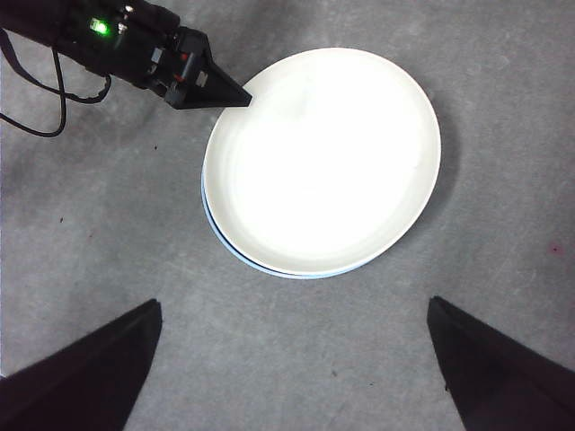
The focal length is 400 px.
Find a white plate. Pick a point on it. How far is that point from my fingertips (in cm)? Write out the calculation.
Where the fingertips would meet: at (297, 311), depth ≈ 12.3 cm
White plate: at (320, 172), depth ≈ 36.5 cm
Ahead = object depth - fingertip depth = 36.5 - 12.3 = 24.2 cm
Right of the fingertips ≈ 2.2 cm
Down from the fingertips ≈ -6.7 cm
Distance = √(ahead² + right² + down²) = √(24.2² + 2.2² + (-6.7)²) = 25.2 cm
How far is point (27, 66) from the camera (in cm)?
51.2
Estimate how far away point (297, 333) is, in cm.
33.1
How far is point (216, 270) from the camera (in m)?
0.365
